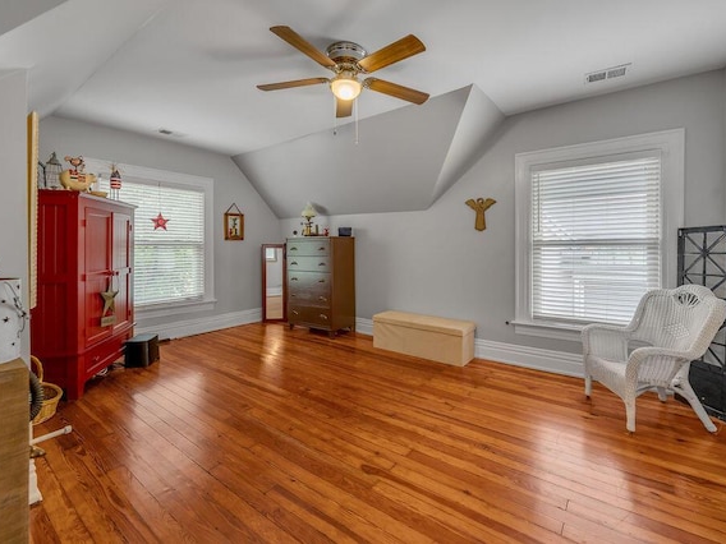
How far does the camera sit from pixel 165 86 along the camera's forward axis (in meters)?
3.12

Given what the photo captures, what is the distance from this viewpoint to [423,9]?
2061mm

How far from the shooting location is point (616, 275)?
314 cm

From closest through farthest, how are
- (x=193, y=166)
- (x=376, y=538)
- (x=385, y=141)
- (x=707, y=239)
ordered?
(x=376, y=538)
(x=707, y=239)
(x=385, y=141)
(x=193, y=166)

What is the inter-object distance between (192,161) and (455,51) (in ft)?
12.9

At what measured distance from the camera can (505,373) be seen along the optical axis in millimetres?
3477

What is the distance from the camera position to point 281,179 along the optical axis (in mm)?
5339

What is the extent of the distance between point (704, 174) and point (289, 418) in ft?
12.3

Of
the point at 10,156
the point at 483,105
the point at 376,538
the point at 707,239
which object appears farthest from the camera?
the point at 483,105

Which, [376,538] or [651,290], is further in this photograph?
[651,290]

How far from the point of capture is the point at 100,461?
6.87 ft

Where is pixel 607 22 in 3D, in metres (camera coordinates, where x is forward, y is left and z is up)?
(2.15, -1.51, 1.54)

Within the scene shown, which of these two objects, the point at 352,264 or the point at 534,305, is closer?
the point at 534,305

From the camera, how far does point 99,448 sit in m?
2.23

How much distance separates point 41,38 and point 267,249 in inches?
167

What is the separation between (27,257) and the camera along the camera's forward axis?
1884mm

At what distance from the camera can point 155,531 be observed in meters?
1.56

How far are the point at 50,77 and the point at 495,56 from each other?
294cm

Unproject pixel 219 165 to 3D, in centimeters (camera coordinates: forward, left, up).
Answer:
(532, 212, 158)

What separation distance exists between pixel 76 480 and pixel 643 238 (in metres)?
4.32

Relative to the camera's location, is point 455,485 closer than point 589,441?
Yes

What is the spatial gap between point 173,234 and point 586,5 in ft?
16.1

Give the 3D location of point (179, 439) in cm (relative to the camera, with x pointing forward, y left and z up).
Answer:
(233, 118, -108)
